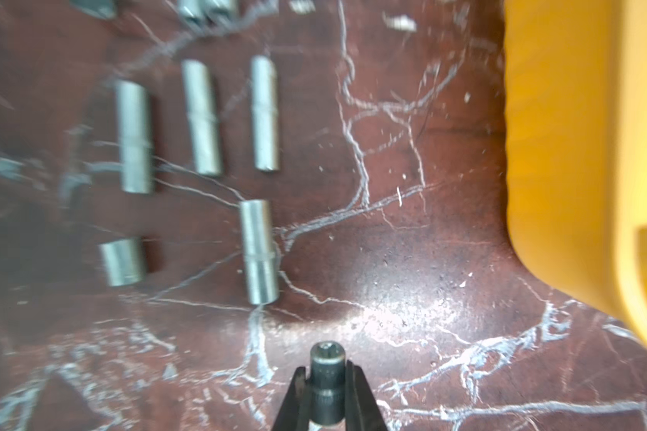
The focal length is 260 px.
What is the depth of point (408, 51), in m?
0.130
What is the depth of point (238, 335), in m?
0.141
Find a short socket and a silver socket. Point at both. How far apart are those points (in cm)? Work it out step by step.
Short socket: pixel (121, 252), depth ≈ 12.0 cm
Silver socket: pixel (259, 255), depth ≈ 12.5 cm
Difference across the image ≈ 6.3 cm
Depth difference = 12.5 − 12.0 = 0.5 cm
Total distance = √(difference across the image² + depth difference²) = √(6.3² + 0.5²) = 6.3 cm
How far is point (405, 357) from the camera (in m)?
0.149
